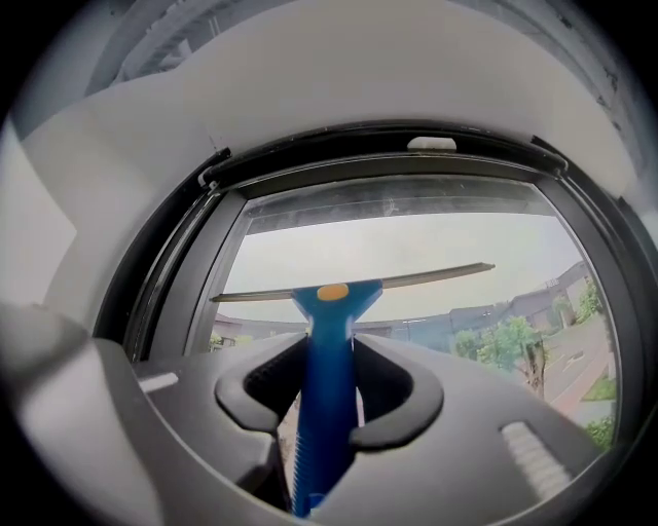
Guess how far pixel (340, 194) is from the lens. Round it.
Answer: 28 centimeters.
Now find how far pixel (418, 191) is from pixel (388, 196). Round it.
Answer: 6 centimeters.
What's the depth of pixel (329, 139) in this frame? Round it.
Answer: 18 centimeters.
